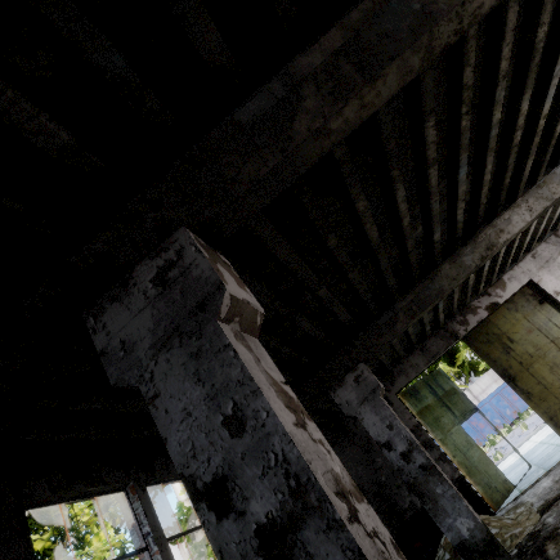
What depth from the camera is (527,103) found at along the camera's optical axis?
5303mm

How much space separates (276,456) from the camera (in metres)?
1.88

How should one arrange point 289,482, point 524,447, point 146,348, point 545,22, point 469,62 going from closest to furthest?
point 289,482, point 146,348, point 469,62, point 545,22, point 524,447

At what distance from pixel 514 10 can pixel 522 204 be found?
15.3ft

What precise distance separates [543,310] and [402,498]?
7.02 m

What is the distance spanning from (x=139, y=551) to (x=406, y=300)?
564 cm

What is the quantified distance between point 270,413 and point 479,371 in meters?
43.8

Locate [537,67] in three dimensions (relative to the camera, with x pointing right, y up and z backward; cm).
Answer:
(330, 275, -511)

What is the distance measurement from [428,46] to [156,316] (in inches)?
93.8

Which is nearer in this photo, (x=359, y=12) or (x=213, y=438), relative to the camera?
(x=213, y=438)

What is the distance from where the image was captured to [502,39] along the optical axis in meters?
3.95

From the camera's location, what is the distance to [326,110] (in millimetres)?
2511

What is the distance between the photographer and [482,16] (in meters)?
2.63

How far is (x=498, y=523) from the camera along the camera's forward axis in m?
9.64

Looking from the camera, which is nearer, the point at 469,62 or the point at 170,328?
the point at 170,328

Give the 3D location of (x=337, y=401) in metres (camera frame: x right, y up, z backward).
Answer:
(1.05, -2.17, -7.74)

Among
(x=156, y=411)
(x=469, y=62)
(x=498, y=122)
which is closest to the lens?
(x=156, y=411)

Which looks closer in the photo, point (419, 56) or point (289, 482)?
point (289, 482)

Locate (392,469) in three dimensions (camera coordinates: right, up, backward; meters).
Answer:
(3.31, -5.53, -12.74)

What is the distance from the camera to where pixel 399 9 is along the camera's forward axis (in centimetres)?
247

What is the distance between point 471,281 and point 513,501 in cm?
604

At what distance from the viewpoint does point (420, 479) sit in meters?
6.93

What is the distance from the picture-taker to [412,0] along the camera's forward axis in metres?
2.46
